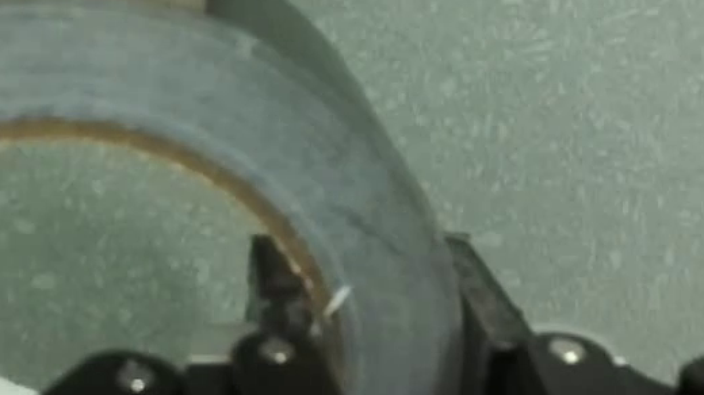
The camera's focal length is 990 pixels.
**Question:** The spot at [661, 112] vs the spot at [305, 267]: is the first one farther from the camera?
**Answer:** Yes

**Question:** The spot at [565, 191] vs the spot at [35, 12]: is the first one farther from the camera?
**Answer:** Yes

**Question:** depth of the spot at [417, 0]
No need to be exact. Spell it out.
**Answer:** Eleven inches

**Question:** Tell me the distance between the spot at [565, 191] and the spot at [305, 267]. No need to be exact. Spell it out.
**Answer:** Six inches

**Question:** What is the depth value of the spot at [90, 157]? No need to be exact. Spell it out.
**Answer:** Ten inches

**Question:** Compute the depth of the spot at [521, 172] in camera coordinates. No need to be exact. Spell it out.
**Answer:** Eleven inches

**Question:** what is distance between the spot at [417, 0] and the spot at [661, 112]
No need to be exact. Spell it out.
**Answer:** Three inches

